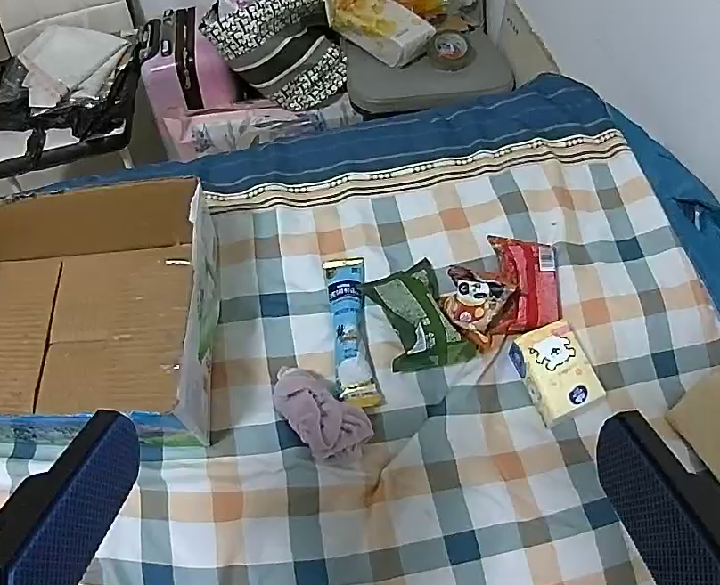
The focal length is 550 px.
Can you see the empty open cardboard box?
yes
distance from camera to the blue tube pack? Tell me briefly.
54.7 cm, roughly.
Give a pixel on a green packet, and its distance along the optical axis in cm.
(417, 317), 52.3 cm
